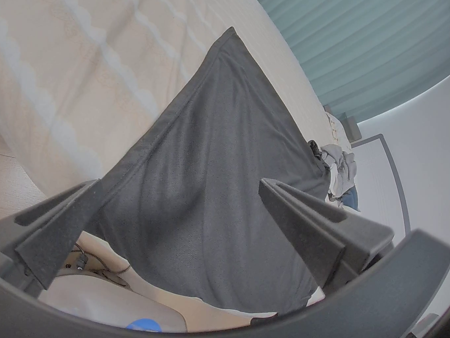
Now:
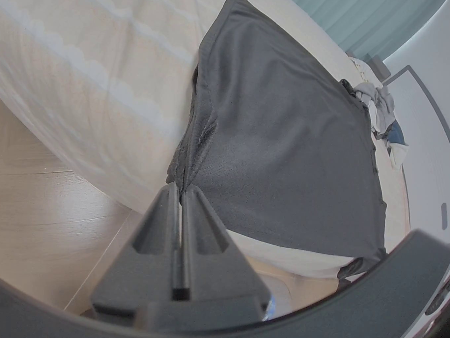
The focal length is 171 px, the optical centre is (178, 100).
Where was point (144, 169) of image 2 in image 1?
hidden
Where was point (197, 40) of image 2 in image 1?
[168, 83]
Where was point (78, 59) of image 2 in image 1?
[29, 83]
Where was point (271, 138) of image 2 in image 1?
[211, 207]
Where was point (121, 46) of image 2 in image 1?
[79, 77]
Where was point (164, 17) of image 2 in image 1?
[141, 48]
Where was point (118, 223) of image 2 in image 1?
hidden
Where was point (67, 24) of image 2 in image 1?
[31, 35]
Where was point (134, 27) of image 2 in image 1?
[102, 55]
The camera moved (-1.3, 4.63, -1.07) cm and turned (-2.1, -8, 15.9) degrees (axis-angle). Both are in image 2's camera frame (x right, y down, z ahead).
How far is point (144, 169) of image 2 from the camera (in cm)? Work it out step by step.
Match in image 1: hidden, so can't triangulate
Depth by eye ≈ 13.6 cm
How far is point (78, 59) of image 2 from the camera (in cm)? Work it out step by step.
Match in image 1: (29, 83)
Lens distortion: too large to triangulate
Depth by eye ≈ 12.8 cm
